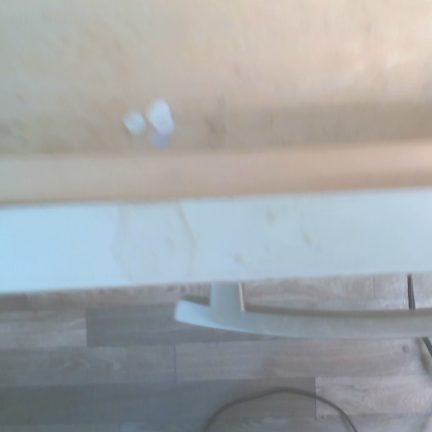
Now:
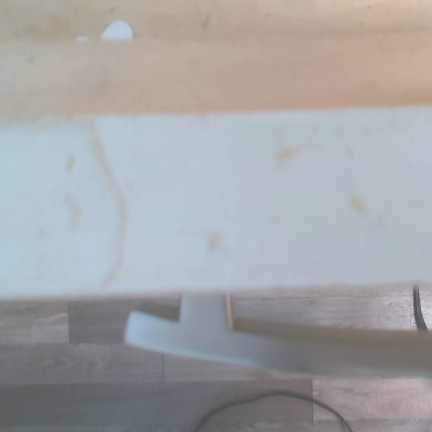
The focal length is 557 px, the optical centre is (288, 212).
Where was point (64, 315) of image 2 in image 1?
[83, 320]
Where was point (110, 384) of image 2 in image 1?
[125, 384]
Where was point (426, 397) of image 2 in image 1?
[422, 392]
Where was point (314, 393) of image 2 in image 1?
[317, 390]
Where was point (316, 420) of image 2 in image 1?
[319, 415]
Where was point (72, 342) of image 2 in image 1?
[90, 345]
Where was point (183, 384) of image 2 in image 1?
[194, 383]
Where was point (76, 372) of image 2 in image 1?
[94, 373]
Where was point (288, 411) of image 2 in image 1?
[293, 407]
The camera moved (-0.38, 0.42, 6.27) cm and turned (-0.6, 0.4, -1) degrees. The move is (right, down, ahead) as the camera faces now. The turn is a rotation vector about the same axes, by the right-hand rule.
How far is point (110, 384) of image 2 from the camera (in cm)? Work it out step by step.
Same point in image 1: (125, 384)
Lens distortion: small
With the camera's turn undone = (125, 384) rotated by (0.6, -0.4, 1) degrees = (118, 375)
Parallax in y = 375 − 384 = -9 px, too small to triangulate
Depth ≈ 89.1 cm
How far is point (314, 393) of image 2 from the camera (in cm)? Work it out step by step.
Same point in image 1: (317, 390)
Lens distortion: small
With the camera's turn undone = (317, 390) rotated by (0.6, -0.4, 1) degrees = (310, 384)
Parallax in y = 384 − 393 = -9 px, too small to triangulate
Depth ≈ 90.5 cm
